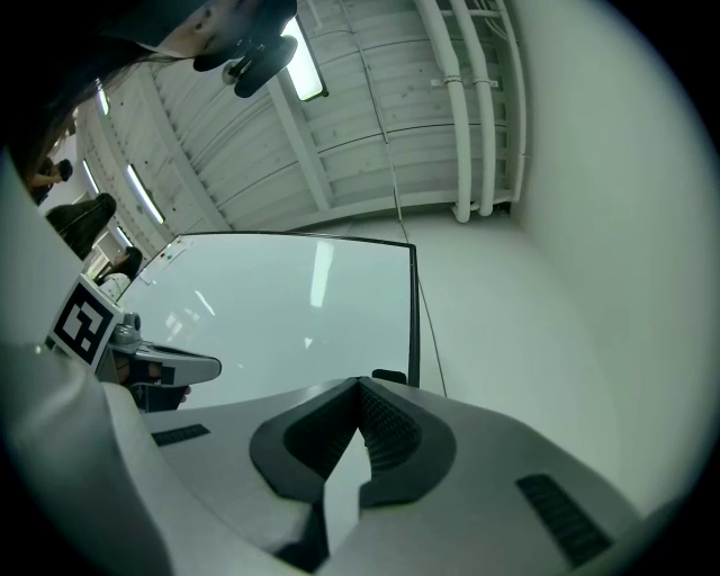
depth of pixel (250, 389)
Answer in inches. No need to be exact.
=> 10 in.
depth of pixel (461, 324)
Answer in inches. No need to be exact.
=> 25 in.
depth of pixel (261, 325)
Answer in inches. No need to be exact.
=> 13 in.
depth of pixel (448, 233)
Answer in inches. No need to be exact.
=> 44 in.
depth of pixel (434, 348)
Answer in inches. No need to be exact.
=> 24 in.
